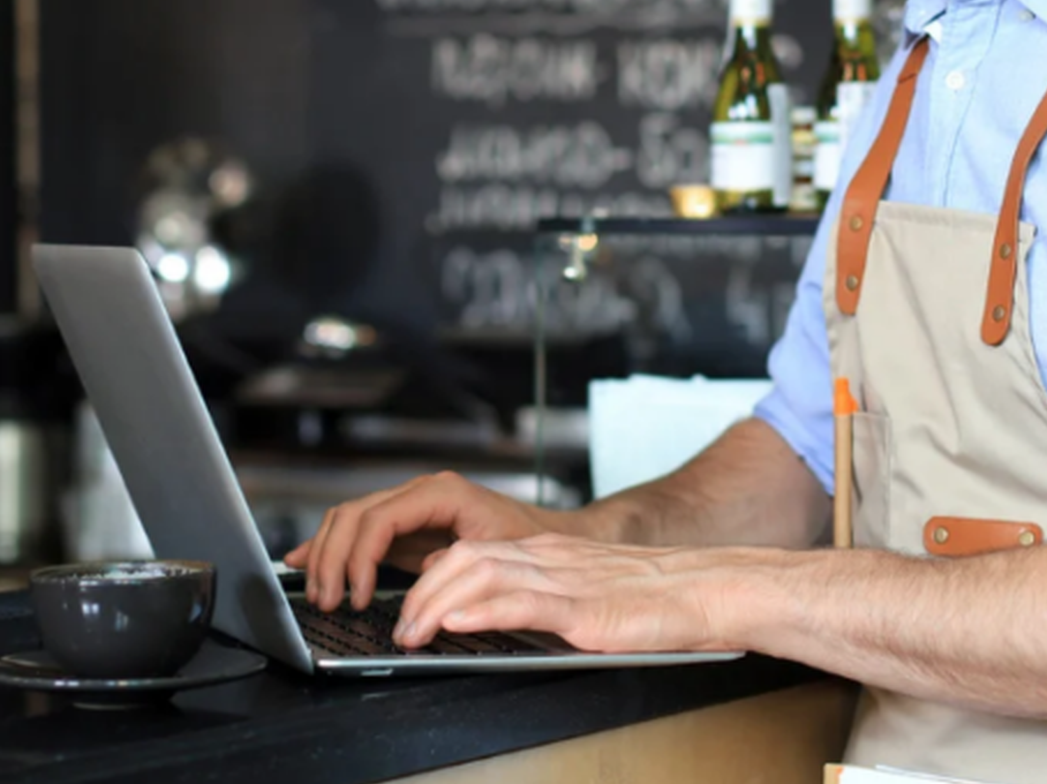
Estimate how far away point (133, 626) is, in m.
1.415
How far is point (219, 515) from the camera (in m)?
1.556
